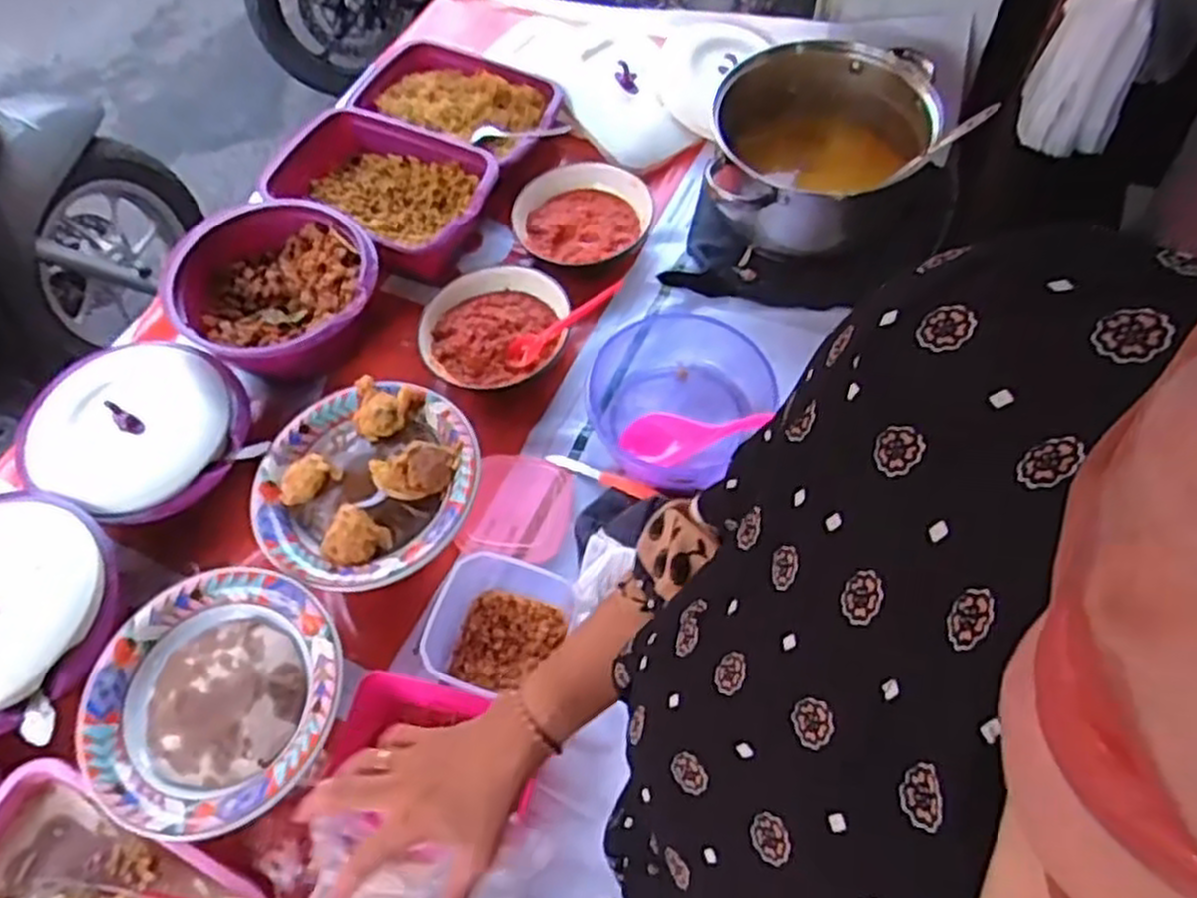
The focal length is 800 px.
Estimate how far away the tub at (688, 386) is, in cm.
86.6
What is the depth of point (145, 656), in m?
0.67
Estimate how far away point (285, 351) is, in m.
0.87
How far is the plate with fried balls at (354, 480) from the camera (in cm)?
78.5
